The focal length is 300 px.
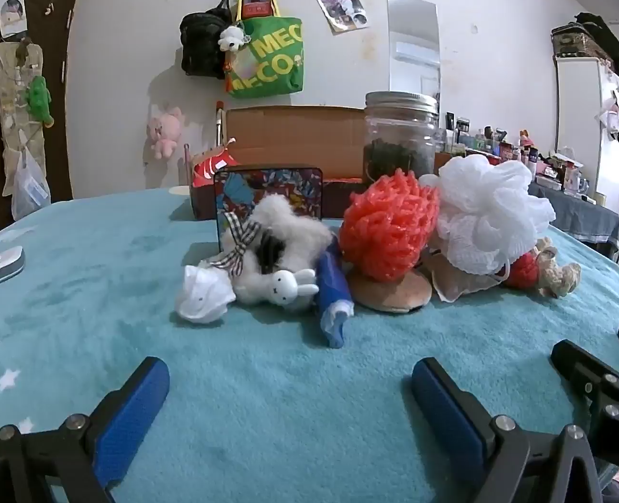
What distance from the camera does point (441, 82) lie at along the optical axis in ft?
4.18

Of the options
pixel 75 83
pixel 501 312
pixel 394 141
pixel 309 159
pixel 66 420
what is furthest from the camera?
pixel 75 83

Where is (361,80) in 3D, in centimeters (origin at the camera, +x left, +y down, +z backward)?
(-26.5, -84.6, -126.0)

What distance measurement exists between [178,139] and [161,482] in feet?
4.88

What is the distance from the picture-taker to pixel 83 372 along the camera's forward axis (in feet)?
0.30

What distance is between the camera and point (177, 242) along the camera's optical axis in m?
0.24

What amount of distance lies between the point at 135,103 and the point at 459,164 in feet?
5.14

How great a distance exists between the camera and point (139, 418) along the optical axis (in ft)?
0.24

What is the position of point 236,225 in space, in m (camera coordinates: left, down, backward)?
(0.039, -0.014, -0.153)

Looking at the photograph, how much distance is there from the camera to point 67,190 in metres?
1.23

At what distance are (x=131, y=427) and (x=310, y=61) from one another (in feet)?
4.91

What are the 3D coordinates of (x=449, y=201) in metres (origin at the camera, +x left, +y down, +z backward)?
(-0.088, -0.033, -0.167)

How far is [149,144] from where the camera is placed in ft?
4.15

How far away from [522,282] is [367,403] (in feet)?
0.52

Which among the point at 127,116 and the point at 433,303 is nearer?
the point at 433,303

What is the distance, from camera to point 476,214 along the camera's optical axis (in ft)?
0.52

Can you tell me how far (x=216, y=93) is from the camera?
121.8 cm

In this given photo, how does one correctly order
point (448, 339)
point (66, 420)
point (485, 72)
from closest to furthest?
point (66, 420) → point (448, 339) → point (485, 72)

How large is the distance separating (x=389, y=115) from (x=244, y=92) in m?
1.14

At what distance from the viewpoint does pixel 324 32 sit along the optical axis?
3.755ft

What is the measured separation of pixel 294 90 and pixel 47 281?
4.002 feet

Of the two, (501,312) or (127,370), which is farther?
(501,312)
